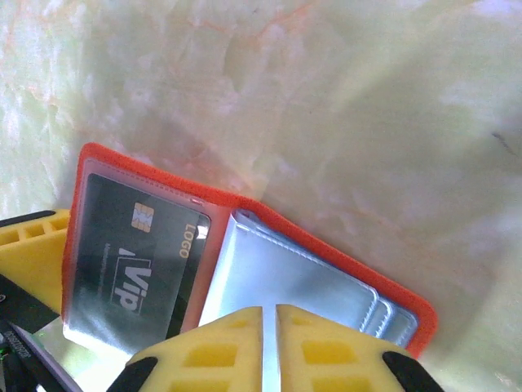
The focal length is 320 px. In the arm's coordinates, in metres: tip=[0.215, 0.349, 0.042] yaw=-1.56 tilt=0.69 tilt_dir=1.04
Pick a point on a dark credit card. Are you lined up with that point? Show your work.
Dark credit card: at (142, 244)
Going straight down, the gripper lands at: (303, 296)
Offset right in the picture ~ -0.064 m
Offset up in the picture ~ 0.015 m
Picture right, in the arm's axes = (cos(yaw), sin(yaw)) = (cos(-1.56), sin(-1.56)) = (0.011, -1.000)
Picture up, in the arm's axes = (-sin(yaw), cos(yaw)) = (1.000, 0.011)
Move = offset right * picture right + offset up * picture up = -0.064 * (0.011, -1.000) + 0.015 * (1.000, 0.011) = (0.014, 0.064) m
Goal = tip + move = (0.215, 0.349) + (0.014, 0.064) = (0.229, 0.413) m
Length of the move = sqrt(0.014**2 + 0.064**2) = 0.066 m
Lined up (within 0.02 m)? 0.066 >= 0.02, so no
